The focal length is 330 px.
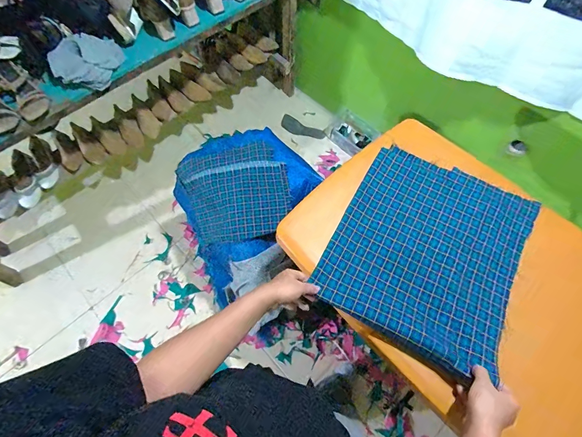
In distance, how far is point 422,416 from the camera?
1.14 meters

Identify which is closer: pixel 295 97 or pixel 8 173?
pixel 8 173

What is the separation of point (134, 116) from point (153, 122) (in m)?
0.17

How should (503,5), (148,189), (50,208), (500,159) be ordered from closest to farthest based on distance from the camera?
1. (503,5)
2. (500,159)
3. (50,208)
4. (148,189)

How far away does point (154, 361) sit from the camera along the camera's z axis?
0.38 meters

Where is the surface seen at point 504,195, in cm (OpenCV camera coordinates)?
(45.9, -5.0, 70.4)

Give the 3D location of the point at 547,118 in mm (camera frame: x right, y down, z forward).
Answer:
(781, -304, 994)

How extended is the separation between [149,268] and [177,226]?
0.683 ft

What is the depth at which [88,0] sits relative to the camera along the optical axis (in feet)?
3.20

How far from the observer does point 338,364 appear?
1.21 meters

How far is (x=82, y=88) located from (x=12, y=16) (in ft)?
0.81

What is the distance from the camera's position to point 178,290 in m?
1.33

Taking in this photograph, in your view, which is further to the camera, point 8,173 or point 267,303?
point 8,173

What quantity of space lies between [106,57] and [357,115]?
1.09m

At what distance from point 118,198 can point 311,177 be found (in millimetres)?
1133

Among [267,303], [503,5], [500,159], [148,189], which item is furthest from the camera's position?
[148,189]

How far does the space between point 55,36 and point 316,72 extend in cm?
105.3

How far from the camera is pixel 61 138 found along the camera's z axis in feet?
4.30

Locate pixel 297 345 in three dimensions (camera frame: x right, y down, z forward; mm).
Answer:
(25, 485, 1252)

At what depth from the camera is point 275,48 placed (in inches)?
61.31

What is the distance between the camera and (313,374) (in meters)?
1.20

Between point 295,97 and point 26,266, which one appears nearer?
point 26,266

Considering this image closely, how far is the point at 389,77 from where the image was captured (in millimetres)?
1455
